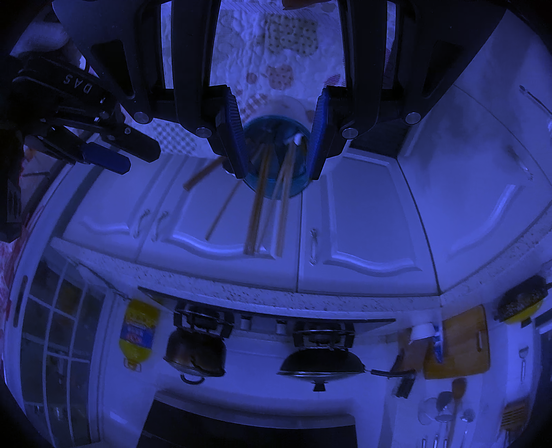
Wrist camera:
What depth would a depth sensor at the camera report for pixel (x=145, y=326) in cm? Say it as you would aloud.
seventy-three centimetres
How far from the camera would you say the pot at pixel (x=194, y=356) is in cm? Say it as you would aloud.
fifty-three centimetres
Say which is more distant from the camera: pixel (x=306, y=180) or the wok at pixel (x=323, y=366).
the wok at pixel (x=323, y=366)
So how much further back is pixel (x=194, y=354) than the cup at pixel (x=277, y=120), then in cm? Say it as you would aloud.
twenty-nine centimetres
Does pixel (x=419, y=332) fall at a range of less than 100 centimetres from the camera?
yep
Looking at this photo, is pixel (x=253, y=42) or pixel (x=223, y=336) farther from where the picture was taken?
pixel (x=223, y=336)
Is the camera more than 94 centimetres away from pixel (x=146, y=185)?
nope
